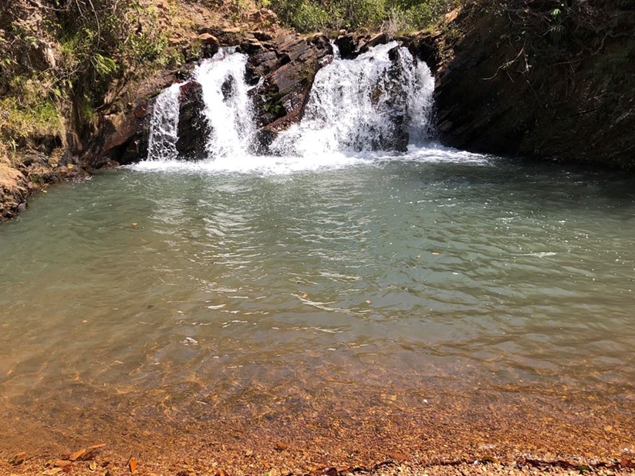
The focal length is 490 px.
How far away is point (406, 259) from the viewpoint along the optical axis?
699cm

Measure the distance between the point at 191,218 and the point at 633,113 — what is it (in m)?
10.8

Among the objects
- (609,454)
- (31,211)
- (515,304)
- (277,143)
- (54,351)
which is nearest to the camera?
(609,454)

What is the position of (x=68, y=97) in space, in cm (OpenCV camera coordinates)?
(-705, -397, 1352)

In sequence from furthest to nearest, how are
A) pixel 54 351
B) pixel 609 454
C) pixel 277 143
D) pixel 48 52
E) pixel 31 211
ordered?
pixel 277 143, pixel 48 52, pixel 31 211, pixel 54 351, pixel 609 454

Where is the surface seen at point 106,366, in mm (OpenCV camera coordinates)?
(-2004, 1214, 4510)

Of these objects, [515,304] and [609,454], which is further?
[515,304]

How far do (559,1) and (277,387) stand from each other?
46.0 feet

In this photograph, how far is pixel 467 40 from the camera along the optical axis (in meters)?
16.3

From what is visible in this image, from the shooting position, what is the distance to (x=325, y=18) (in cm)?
2239

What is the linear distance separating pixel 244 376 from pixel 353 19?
2334cm

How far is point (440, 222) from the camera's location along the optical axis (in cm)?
850

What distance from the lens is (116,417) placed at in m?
3.81

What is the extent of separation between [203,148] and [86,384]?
40.6 ft

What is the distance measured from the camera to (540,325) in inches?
203

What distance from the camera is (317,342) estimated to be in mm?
4882

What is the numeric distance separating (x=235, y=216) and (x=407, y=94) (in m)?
9.80

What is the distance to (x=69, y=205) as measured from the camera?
10172mm

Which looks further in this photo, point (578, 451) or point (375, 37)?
point (375, 37)

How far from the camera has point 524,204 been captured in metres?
9.56

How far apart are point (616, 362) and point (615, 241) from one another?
3675 millimetres

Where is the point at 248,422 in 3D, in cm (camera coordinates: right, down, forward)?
(-53, 143, 373)

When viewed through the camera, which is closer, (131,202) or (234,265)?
(234,265)
